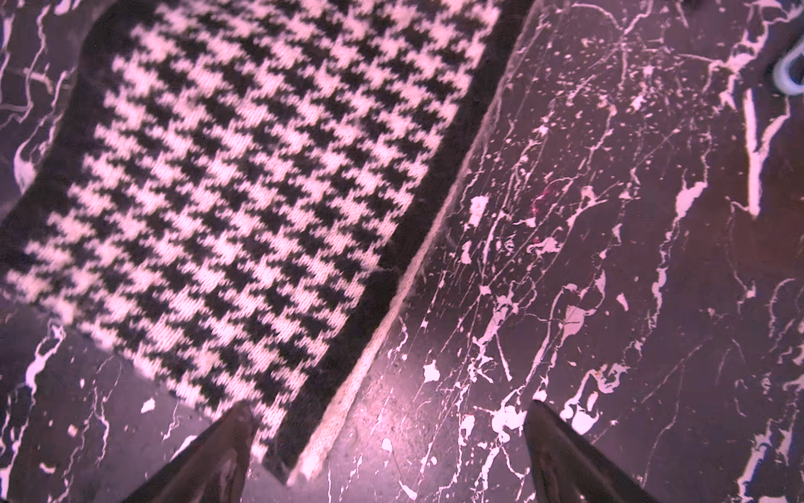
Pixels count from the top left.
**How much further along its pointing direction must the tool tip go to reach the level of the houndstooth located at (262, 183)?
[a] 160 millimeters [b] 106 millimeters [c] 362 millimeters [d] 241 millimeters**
b

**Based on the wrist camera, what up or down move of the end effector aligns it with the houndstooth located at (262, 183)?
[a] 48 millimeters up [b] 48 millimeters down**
a

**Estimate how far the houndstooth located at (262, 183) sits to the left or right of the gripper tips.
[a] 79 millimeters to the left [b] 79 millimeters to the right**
a

